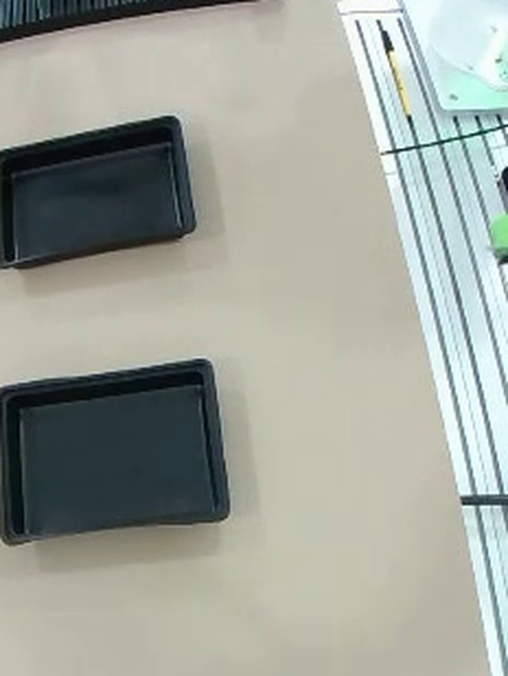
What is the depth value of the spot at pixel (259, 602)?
around 61.4 cm

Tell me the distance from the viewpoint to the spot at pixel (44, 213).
around 75.9 cm

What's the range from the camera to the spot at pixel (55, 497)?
around 64.7 cm

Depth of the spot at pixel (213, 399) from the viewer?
around 65.3 cm

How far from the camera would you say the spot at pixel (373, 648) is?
around 59.8 cm

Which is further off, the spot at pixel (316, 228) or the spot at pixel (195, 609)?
the spot at pixel (316, 228)

